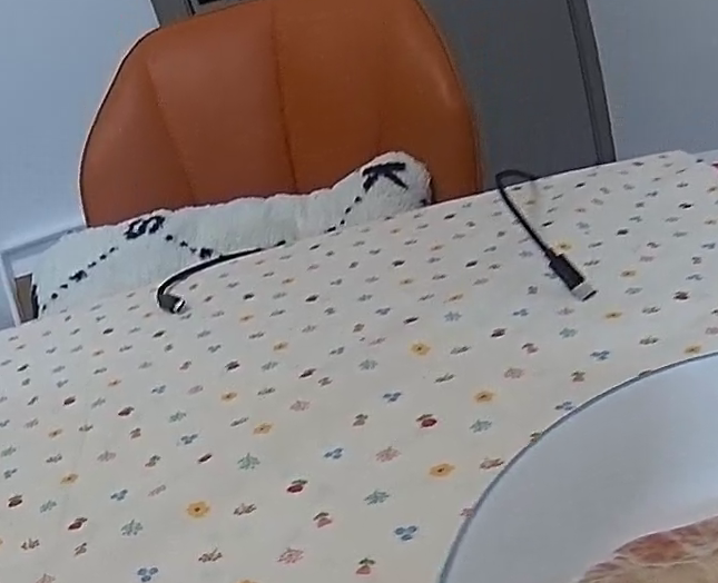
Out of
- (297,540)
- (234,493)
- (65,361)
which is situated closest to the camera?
(297,540)

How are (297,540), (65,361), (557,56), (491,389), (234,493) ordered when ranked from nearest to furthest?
(297,540) → (234,493) → (491,389) → (65,361) → (557,56)

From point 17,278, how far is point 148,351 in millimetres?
1402

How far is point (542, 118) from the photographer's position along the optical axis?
1.791m

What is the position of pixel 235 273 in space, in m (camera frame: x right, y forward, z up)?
(-0.077, 0.522, 0.012)

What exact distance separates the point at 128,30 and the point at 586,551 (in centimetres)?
160.6

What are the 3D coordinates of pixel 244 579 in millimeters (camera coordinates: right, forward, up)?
(-35, 251, -91)

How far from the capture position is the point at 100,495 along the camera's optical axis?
31.4cm

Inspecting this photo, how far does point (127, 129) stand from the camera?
3.107ft

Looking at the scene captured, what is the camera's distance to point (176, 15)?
1.591m

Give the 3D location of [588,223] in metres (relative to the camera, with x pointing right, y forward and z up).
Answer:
(0.131, 0.462, 0.041)

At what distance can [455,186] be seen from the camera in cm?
81.7

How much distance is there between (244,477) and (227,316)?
6.63 inches

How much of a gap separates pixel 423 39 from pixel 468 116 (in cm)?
9.7

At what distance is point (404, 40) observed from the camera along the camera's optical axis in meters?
0.841

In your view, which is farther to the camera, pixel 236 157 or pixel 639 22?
pixel 639 22

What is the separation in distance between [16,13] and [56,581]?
1.562 metres

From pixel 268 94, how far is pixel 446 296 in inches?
23.69

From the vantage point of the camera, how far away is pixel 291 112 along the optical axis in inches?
37.24

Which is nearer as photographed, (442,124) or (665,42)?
(442,124)

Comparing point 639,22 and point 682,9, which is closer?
point 682,9

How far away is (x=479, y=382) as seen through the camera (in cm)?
33.1

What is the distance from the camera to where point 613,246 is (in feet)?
1.406
